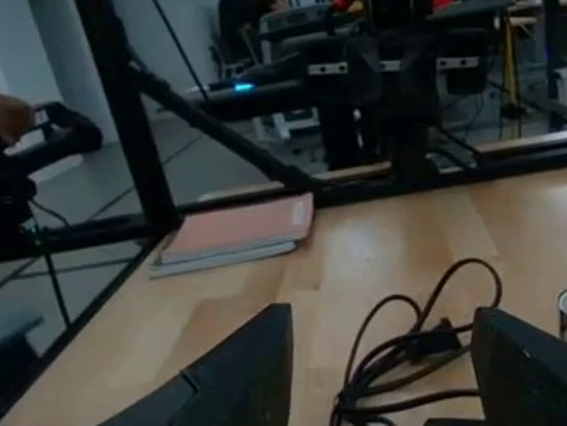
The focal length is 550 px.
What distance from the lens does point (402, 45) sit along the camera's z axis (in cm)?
55.9

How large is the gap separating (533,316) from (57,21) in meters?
5.42

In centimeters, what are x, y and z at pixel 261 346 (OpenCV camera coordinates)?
(-0.3, 2.1, 8.5)

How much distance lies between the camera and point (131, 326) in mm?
535

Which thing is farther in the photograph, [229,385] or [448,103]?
[448,103]

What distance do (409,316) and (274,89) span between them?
2.529 feet

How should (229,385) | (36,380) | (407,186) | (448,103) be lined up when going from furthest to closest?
(407,186)
(448,103)
(36,380)
(229,385)

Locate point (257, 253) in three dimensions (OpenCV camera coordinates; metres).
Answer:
(-0.027, 0.045, 0.626)

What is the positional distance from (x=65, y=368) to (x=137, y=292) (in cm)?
13.4

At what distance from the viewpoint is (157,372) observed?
0.45 metres

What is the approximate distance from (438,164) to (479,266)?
10.09 inches

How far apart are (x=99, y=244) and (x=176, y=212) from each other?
124mm

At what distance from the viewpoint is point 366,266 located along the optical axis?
0.54m

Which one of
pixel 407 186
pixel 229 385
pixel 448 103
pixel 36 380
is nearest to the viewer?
pixel 229 385

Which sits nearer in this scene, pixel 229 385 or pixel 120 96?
pixel 229 385

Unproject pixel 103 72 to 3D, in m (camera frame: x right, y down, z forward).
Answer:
(-0.224, -0.175, 0.721)

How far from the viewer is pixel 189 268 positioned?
64.0 cm

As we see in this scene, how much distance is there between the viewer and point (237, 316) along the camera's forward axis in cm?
50.6

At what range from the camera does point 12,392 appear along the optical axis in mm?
471

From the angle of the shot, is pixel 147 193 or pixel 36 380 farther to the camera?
pixel 147 193

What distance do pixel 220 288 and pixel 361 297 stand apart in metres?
0.16

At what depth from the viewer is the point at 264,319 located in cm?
9.9

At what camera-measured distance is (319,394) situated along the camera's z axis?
0.37m
